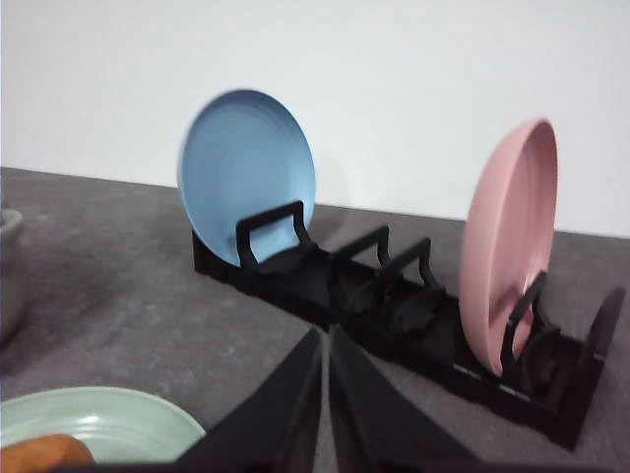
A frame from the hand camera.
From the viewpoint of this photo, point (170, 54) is 740 mm away.
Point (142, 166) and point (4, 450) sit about 675 mm from each other.
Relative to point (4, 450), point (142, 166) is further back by 608 mm.
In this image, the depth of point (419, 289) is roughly 471 mm.
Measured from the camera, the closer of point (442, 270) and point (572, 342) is point (572, 342).
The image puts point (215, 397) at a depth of 335 mm.
